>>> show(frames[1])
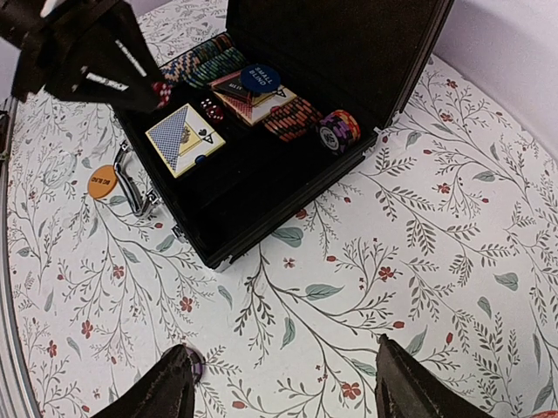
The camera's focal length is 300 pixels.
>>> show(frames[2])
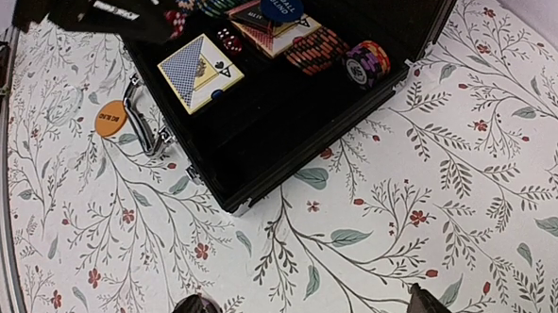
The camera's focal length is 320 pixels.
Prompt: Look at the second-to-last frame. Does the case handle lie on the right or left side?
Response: left

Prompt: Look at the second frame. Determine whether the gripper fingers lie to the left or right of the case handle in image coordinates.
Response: right

